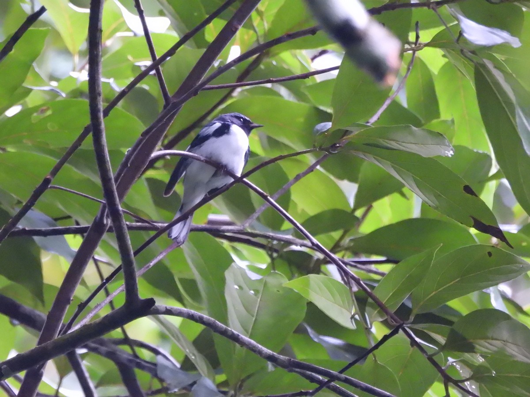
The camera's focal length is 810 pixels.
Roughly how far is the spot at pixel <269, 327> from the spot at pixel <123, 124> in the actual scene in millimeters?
246 millimeters
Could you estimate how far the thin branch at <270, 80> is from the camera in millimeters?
683 millimeters
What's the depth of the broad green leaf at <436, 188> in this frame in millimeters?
708 millimeters
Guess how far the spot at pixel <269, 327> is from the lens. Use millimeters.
765 millimeters
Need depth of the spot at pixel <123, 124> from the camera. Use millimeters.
798 millimeters
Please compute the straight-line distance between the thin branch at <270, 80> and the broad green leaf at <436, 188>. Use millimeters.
174 millimeters
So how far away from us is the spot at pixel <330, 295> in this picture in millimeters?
721 millimeters
